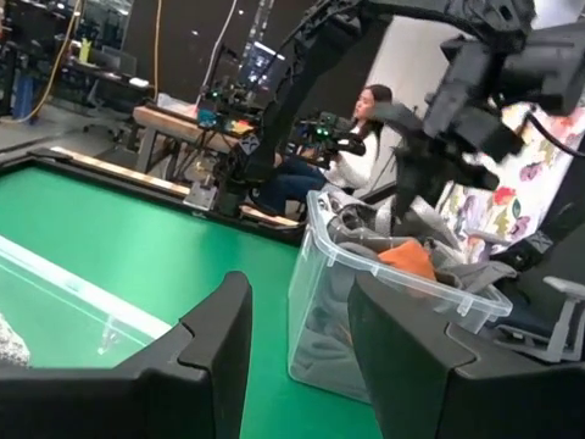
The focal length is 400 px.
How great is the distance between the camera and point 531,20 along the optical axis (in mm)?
421

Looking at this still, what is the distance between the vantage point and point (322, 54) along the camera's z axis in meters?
0.625

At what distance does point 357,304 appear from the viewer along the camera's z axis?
0.098 m

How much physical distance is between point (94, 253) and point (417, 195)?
1.449 feet

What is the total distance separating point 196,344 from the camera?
0.212 feet

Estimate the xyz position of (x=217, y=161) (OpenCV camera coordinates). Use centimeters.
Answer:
(-15.1, -11.5, 78.0)

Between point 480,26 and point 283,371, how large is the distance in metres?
0.413

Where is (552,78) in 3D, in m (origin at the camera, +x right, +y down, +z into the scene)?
(0.247, -0.134, 0.394)

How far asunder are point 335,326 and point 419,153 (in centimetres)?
21.0

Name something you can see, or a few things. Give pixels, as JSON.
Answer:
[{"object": "person", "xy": [362, 116]}]

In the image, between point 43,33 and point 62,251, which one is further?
point 43,33

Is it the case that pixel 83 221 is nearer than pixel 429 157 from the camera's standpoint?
No

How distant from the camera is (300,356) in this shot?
0.375m

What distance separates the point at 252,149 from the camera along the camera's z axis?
713mm

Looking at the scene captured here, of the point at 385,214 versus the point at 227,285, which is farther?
the point at 385,214

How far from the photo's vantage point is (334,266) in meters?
0.339

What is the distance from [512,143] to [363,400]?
0.978 feet

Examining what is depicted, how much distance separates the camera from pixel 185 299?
0.520 meters
